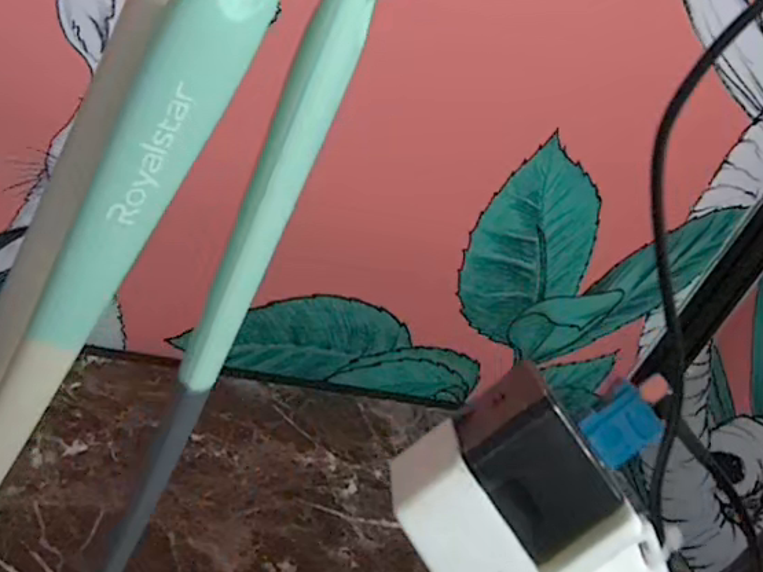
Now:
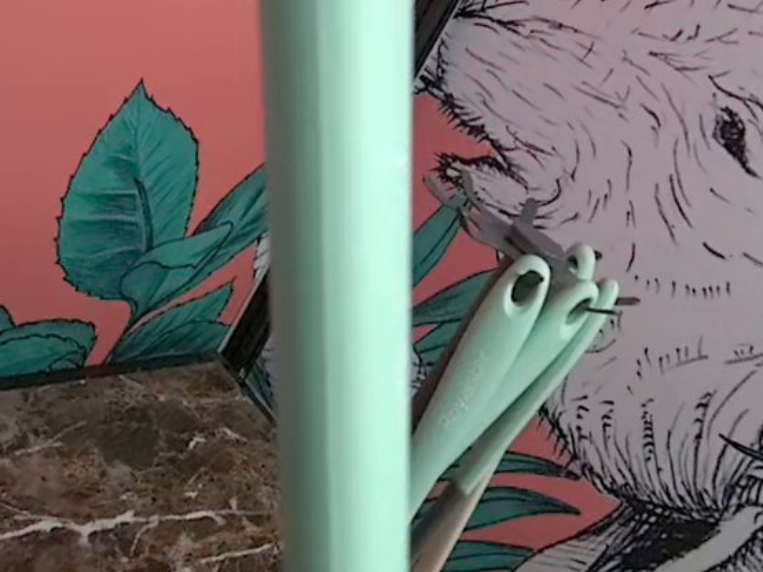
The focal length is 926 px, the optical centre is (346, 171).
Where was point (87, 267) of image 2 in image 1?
[482, 305]
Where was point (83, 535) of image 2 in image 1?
hidden
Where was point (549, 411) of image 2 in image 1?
out of view
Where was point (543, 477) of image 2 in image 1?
out of view
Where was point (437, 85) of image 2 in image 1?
out of view
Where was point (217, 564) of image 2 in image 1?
out of view
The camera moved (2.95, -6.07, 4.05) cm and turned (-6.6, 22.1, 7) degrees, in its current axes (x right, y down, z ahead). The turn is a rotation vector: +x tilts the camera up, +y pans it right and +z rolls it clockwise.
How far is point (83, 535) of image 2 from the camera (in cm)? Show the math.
Match in image 1: hidden, so can't triangulate
Depth by eye ~ 69.7 cm
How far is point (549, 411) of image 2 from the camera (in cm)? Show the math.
Match in image 1: out of view, so can't triangulate
Depth by eye ~ 88.3 cm
